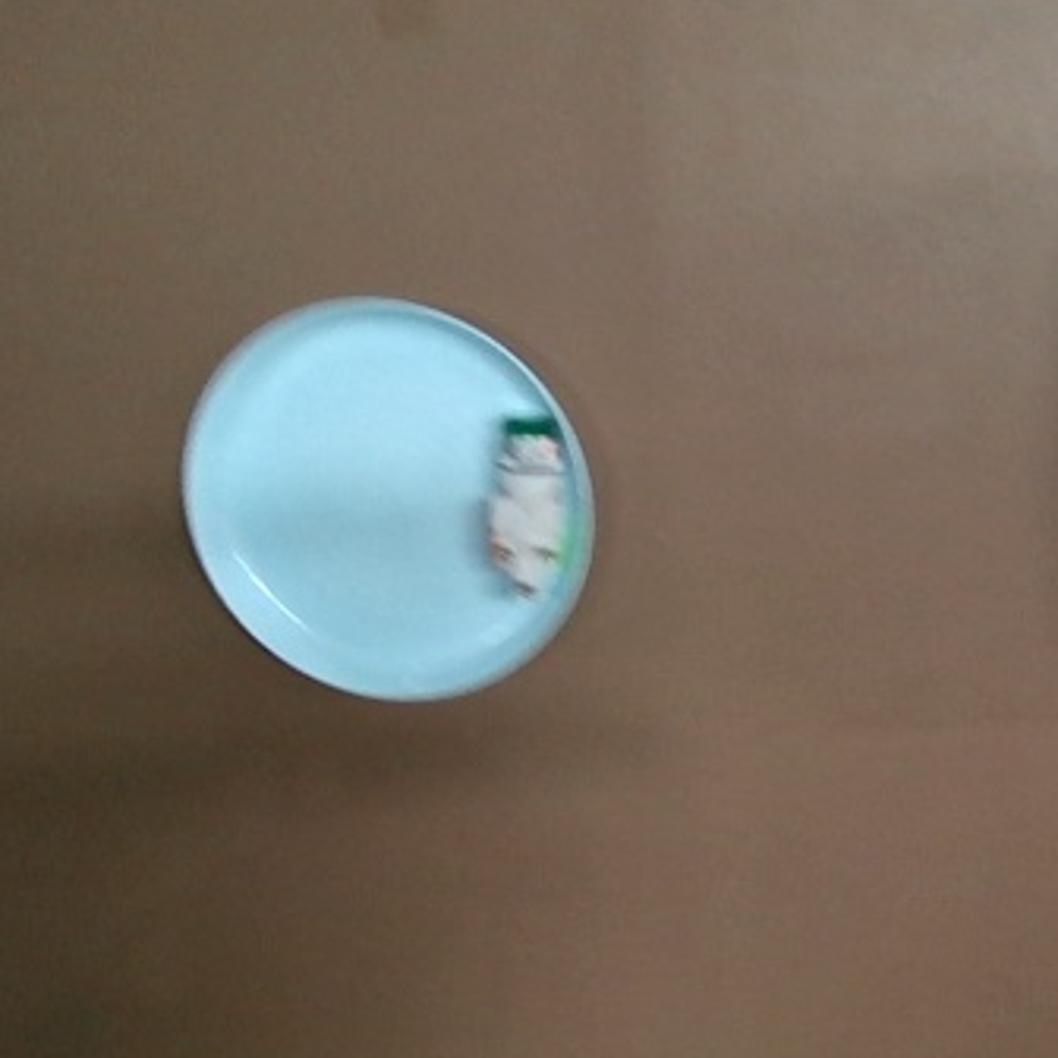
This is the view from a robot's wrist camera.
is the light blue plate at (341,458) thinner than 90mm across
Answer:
no
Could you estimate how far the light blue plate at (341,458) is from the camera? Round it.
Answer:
57cm
